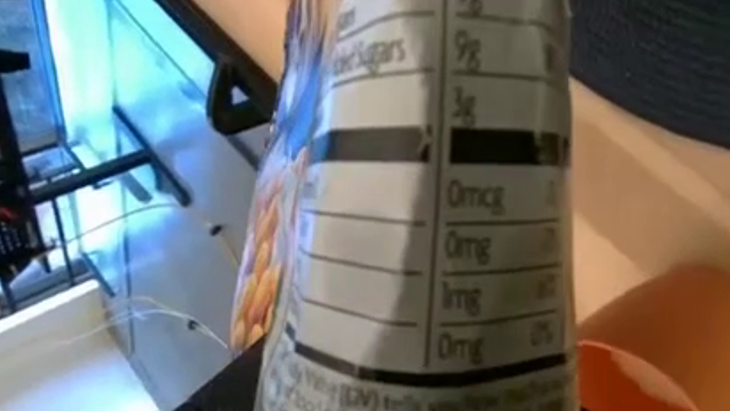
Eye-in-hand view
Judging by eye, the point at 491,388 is 51 mm from the camera.
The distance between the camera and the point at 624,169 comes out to 317 mm.
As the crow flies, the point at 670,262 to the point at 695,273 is 20 mm.
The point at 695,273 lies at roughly 298 mm from the camera.
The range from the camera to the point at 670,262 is 317 mm.
